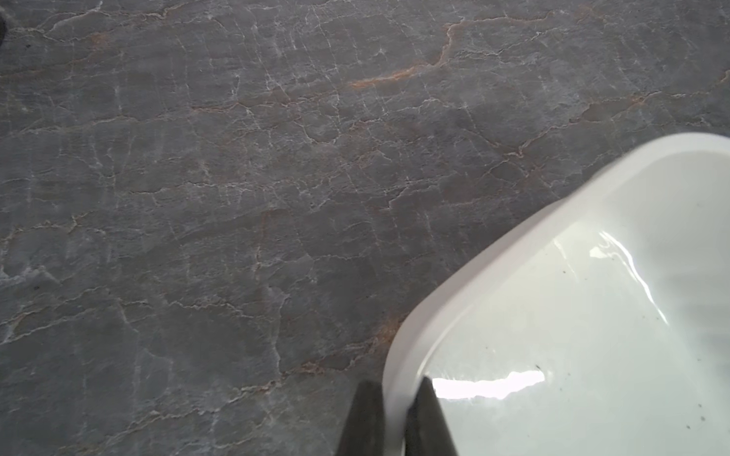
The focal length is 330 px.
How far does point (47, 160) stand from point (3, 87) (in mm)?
65

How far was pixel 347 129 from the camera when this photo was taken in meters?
0.231

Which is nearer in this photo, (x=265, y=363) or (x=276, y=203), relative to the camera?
(x=265, y=363)

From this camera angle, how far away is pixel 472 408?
0.139 m

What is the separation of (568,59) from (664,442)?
25.6cm

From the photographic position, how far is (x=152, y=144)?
0.723ft

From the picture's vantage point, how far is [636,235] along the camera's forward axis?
14.6 centimetres

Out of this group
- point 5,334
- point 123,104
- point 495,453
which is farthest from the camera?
point 123,104

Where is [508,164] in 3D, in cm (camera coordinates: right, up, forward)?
(10.3, 4.3, 22.9)

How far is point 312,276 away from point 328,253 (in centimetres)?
1.6

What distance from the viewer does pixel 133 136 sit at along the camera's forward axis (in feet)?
0.726

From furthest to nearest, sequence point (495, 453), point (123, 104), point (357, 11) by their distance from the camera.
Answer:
point (357, 11) → point (123, 104) → point (495, 453)

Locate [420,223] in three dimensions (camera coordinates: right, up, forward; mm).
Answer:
(37, 3, 212)

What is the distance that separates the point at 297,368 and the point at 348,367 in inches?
1.07

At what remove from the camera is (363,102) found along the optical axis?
23.9 centimetres

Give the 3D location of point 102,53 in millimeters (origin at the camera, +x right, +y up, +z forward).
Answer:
(-185, 116, 240)

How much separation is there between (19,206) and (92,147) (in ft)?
0.155

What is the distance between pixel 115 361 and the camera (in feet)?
0.595

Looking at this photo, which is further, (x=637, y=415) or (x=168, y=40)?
(x=168, y=40)

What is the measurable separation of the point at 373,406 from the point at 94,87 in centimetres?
27.1

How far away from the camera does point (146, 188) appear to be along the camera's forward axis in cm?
21.1

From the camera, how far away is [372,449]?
6.9 cm

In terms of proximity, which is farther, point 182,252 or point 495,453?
point 182,252
